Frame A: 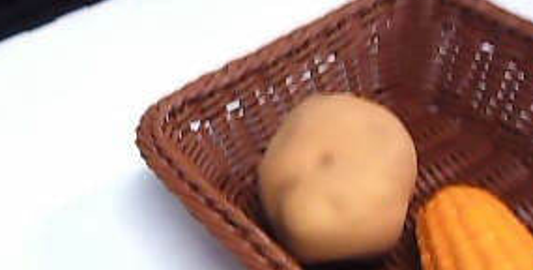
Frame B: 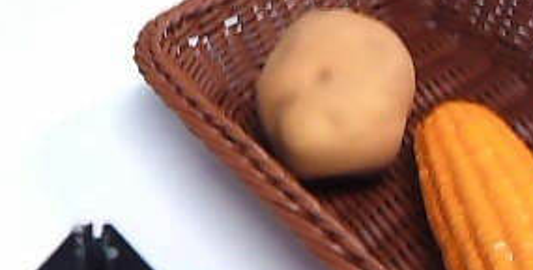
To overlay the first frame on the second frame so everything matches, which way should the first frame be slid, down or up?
Up.
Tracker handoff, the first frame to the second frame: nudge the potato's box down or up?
Up.
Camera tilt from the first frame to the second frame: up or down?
Down.
